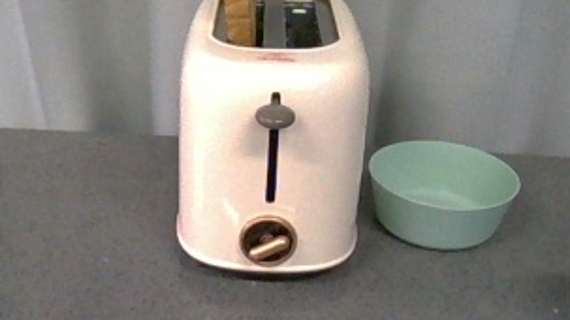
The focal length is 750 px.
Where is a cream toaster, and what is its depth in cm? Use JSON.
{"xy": [271, 113], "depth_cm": 46.1}
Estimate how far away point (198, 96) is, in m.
0.484
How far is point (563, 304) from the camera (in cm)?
54.1
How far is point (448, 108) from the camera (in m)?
0.721
